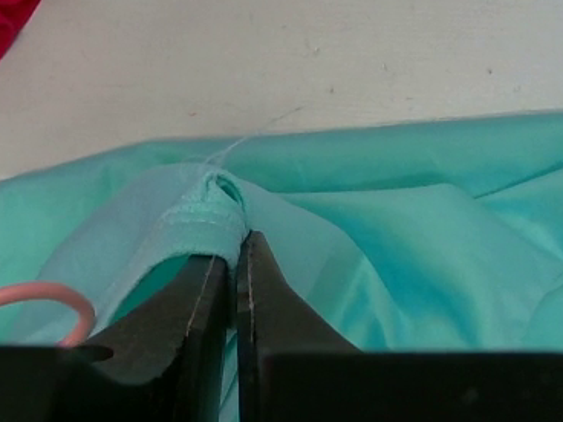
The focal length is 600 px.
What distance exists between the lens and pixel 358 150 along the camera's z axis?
0.304 metres

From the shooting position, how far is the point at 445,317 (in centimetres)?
28.0

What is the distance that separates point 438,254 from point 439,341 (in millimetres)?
41

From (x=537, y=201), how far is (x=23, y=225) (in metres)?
0.269

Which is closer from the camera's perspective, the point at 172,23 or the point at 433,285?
the point at 433,285

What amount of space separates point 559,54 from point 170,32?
0.207 meters

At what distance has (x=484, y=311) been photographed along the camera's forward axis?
0.274 metres

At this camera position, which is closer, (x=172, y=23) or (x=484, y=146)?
(x=484, y=146)

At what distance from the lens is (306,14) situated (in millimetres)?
323

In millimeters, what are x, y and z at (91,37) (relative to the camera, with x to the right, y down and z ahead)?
(-110, -100, 337)

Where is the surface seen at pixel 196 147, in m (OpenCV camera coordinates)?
(-0.046, -0.034, 0.319)

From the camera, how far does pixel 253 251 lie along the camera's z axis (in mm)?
125

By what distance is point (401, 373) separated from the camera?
0.110 feet

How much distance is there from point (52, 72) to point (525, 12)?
26.2 cm

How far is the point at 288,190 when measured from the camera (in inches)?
12.32

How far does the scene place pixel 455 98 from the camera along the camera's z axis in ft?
1.019

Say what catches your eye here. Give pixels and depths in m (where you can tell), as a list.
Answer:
- hanger [2, 300]
- t-shirt [461, 246]: 0.276 m

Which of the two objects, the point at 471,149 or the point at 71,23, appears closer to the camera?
the point at 471,149
